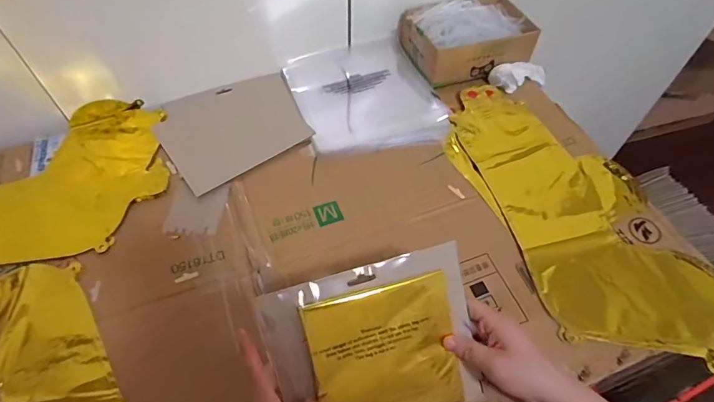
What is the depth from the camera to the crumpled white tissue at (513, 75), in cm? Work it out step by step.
Opposite edges: (489, 83), (543, 69)
Real size across the view ~ 9.1 cm
Apparent size = sqrt((543 - 489)**2 + (83 - 69)**2) = 56 px
Focal length ~ 430 px
Depth = focal length * real size / apparent size = 430 * 9.1 / 56 = 69.9 cm
